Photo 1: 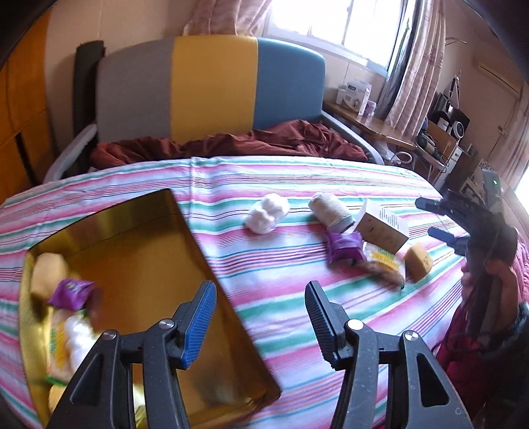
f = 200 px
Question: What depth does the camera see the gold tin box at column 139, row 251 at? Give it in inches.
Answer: 9.6 in.

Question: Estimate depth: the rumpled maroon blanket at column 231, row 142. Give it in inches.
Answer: 17.0 in.

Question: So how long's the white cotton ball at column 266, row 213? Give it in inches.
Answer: 2.7 in.

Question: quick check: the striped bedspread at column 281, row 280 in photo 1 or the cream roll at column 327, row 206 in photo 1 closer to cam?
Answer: The striped bedspread.

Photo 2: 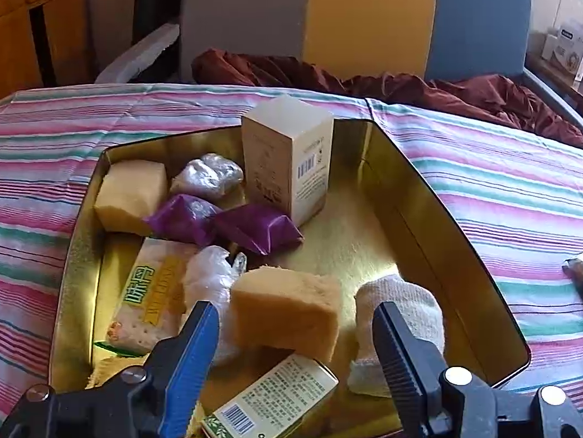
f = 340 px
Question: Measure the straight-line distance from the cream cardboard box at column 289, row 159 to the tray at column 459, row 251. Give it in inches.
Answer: 5.6 in.

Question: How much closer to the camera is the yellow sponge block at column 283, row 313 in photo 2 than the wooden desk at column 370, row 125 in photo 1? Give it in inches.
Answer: 29.6 in.

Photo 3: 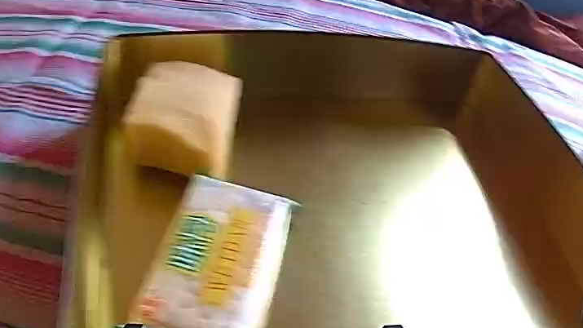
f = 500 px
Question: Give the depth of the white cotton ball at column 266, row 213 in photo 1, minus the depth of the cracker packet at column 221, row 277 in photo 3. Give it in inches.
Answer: 2.9 in.

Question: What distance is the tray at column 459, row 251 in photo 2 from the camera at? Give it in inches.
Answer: 9.1 in.

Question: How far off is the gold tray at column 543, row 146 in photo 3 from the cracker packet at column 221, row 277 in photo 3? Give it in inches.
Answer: 8.8 in.

